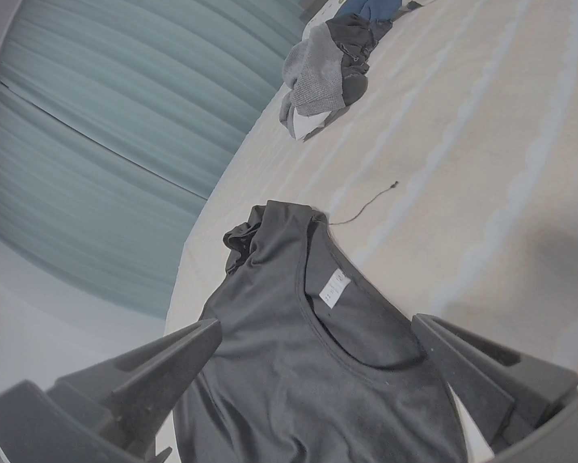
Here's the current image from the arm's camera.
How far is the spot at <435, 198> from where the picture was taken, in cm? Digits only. 13.4
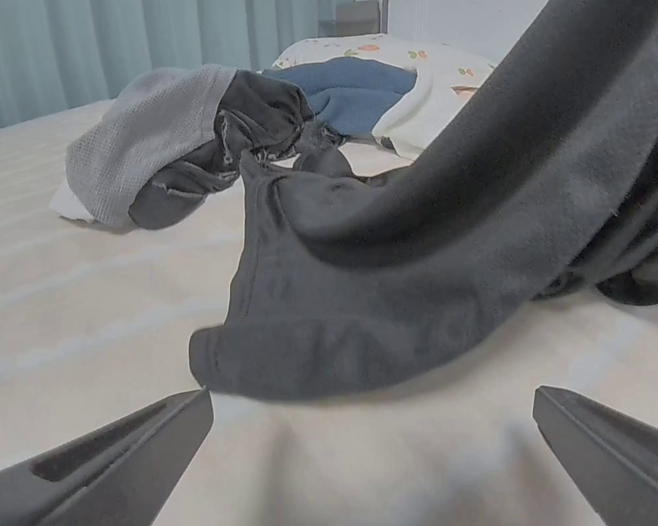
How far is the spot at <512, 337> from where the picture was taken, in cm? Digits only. 17.6
